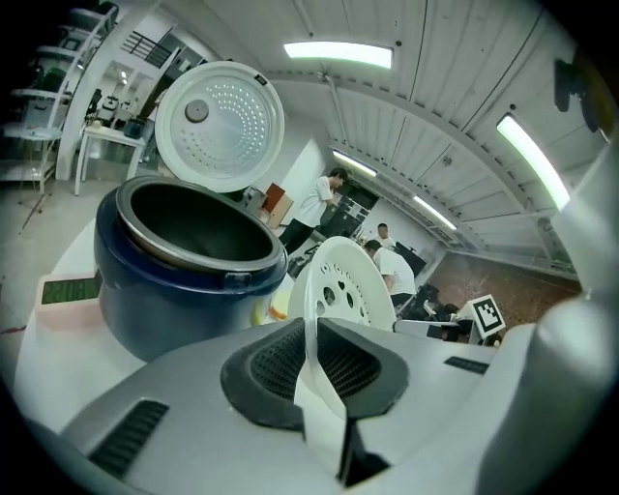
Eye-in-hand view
Question: please estimate depth for the spot at (403, 151)
(Unit: meters)
Answer: about 2.18 meters

Question: Is the spot at (383, 208) farther from the camera than the spot at (416, 194), or is it the other way around?
Answer: the spot at (383, 208)

Question: how much further is the spot at (407, 243) than the spot at (240, 130) from the cam
(Unit: meters)
Answer: about 4.01 meters

Question: Depth check: which is nearer the camera, the spot at (245, 203) or the spot at (442, 259)?
Answer: the spot at (245, 203)

